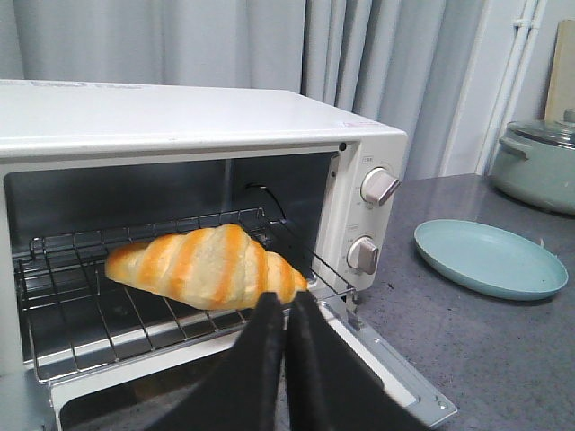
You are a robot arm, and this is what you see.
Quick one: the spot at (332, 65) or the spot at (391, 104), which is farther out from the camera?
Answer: spot at (391, 104)
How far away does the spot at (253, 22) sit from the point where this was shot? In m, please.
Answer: 0.631
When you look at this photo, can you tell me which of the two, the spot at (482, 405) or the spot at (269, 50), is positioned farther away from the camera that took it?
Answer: spot at (269, 50)
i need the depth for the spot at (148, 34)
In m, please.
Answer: 0.581
